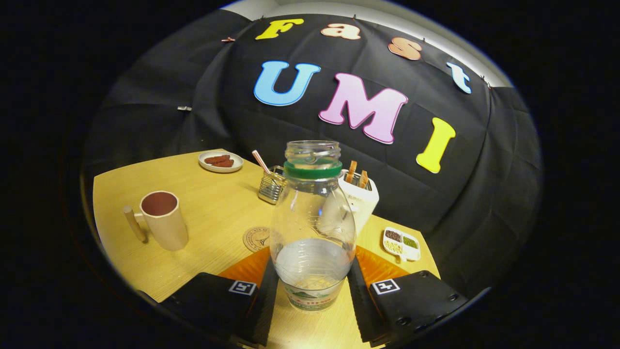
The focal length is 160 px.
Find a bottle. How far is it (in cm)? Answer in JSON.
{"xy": [312, 228], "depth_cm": 8.8}
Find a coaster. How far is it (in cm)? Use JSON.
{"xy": [256, 238], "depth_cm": 32.0}
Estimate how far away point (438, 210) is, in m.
0.636
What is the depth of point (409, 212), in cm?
67.4
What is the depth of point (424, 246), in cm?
45.3
